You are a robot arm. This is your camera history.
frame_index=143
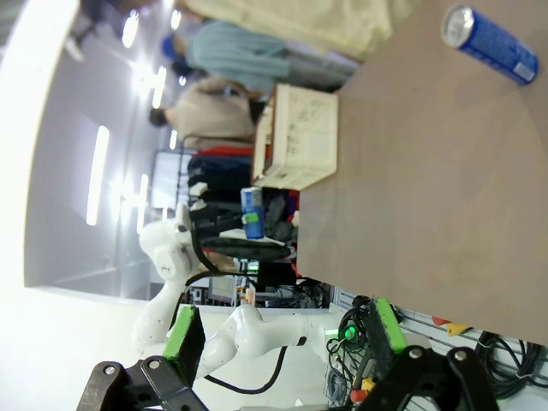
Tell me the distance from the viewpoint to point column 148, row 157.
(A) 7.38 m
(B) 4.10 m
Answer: B
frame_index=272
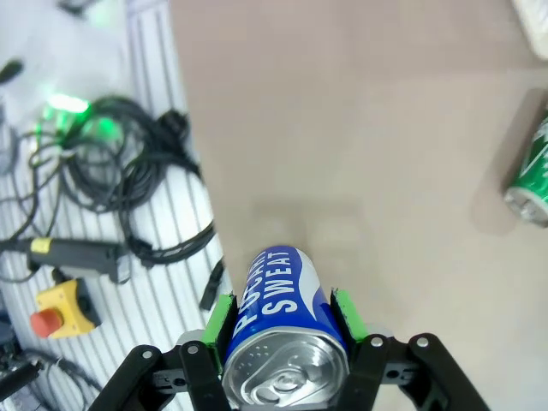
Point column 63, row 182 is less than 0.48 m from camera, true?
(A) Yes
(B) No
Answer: A
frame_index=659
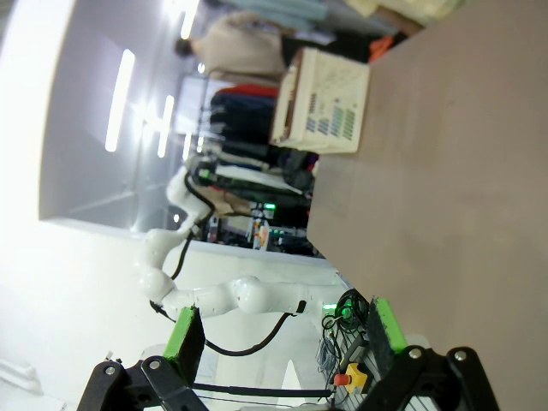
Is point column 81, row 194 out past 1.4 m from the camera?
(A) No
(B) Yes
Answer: B
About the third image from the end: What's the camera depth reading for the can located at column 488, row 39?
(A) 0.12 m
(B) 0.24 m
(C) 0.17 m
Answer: B
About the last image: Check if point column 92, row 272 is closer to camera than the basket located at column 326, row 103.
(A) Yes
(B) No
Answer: B
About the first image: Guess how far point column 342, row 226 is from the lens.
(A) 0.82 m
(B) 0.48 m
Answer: A
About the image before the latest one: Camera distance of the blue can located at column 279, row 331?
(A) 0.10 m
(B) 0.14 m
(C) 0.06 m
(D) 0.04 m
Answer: A
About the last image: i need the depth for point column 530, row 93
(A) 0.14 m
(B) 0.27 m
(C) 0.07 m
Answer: B
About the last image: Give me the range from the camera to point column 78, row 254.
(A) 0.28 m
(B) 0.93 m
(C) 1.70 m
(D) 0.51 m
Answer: C
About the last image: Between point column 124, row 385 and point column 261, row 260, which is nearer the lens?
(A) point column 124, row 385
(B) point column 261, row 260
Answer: A
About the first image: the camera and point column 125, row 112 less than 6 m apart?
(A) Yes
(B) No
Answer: A
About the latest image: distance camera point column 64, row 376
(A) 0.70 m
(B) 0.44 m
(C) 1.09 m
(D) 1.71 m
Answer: D
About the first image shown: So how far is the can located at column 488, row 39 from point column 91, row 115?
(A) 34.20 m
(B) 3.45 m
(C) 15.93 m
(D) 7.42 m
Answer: B
